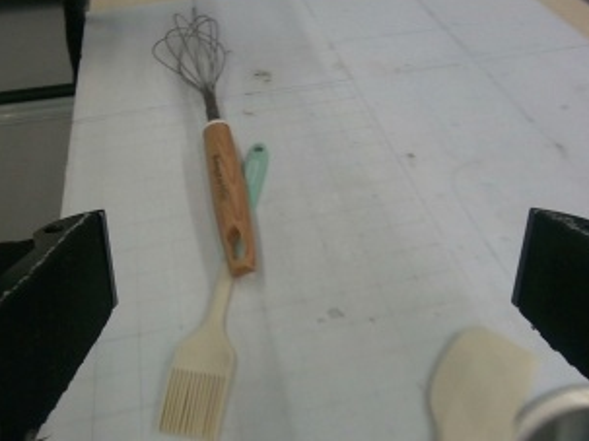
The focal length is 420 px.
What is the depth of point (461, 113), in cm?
35.5
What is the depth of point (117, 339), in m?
0.235
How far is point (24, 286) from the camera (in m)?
0.064
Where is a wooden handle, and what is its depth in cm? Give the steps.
Pixel: (230, 191)
Edge pixels: (212, 201), (245, 195)
Span in pixels = sqrt((245 - 212)**2 + (201 - 195)**2) = 34 px
Physical span ~ 2.1 cm
Depth = focal length * physical span / span in pixels = 420 * 2.1 / 34 = 25.9 cm
